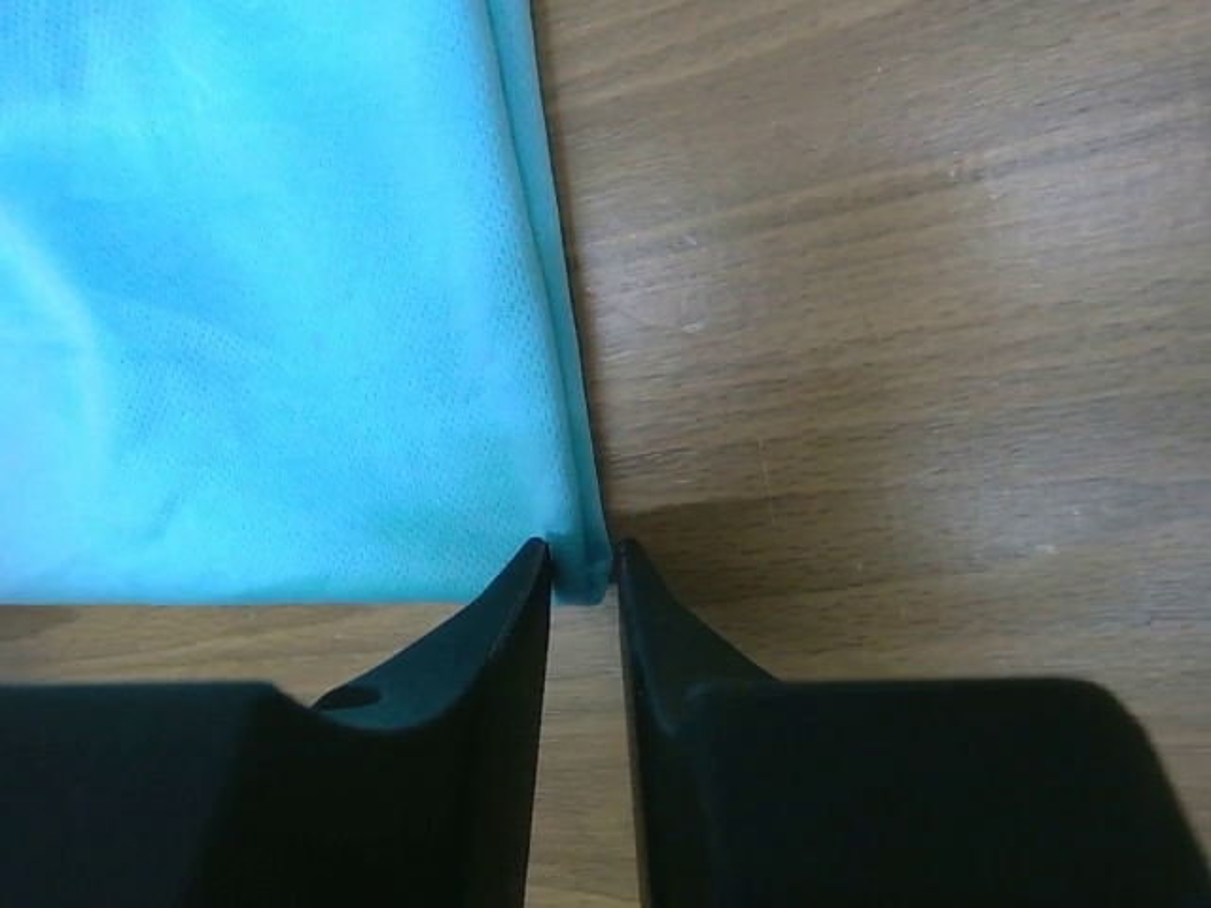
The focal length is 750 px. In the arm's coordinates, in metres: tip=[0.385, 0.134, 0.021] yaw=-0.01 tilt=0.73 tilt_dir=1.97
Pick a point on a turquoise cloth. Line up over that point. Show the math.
Turquoise cloth: at (292, 364)
Spot straight below the gripper: (584, 552)
Offset right in the picture ≈ -0.066 m
Offset up in the picture ≈ 0.037 m
Picture right, in the arm's axes = (cos(yaw), sin(yaw)) = (cos(-0.01), sin(-0.01)) = (1.000, -0.010)
Picture up, in the arm's axes = (-sin(yaw), cos(yaw)) = (0.010, 1.000)
Move = offset right × picture right + offset up × picture up = -0.066 × (1.000, -0.010) + 0.037 × (0.010, 1.000) = (-0.066, 0.038) m
Target = tip + move = (0.385, 0.134) + (-0.066, 0.038) = (0.319, 0.172) m
Distance to move = √((-0.066)² + 0.038²) = 0.076 m
Lined up before the move (within 0.02 m)? 0.076 ≥ 0.02, so no
